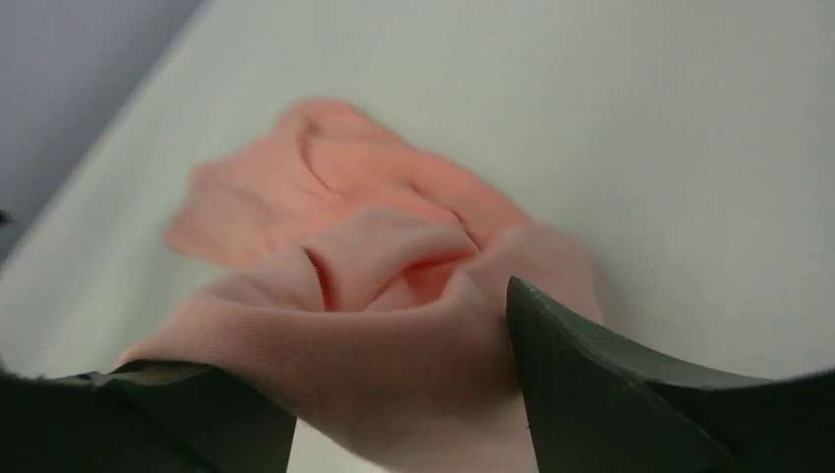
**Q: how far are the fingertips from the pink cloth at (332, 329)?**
0.045 m

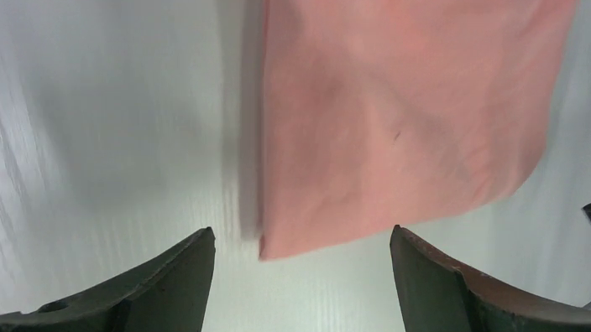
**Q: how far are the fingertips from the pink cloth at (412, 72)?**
0.137 m

